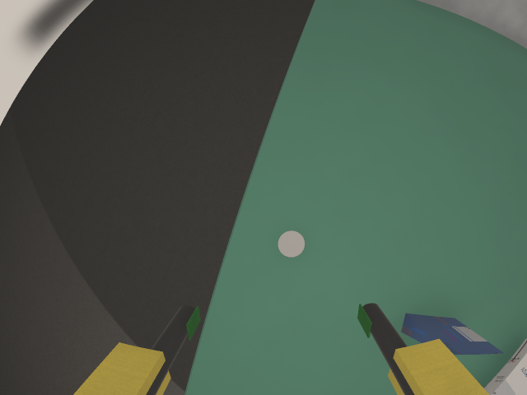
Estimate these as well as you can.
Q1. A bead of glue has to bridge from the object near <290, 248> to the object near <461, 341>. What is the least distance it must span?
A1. 96 mm

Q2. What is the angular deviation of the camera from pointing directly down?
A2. 20 degrees

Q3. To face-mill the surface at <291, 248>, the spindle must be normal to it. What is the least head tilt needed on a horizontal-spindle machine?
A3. 90 degrees

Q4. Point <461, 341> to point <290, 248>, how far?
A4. 140 mm

